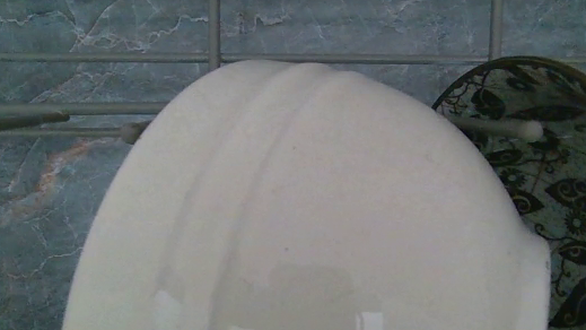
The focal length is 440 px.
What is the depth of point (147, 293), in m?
0.060
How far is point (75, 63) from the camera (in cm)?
20.2
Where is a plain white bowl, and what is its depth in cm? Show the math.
Pixel: (308, 307)
Endpoints: (75, 281), (549, 281)
Span in the image = 549 − 75 = 474 px
Physical span ≈ 7.2 cm
Depth = focal length × physical span / span in the image = 440 × 7.2 / 474 = 6.7 cm
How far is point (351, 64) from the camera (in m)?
0.204
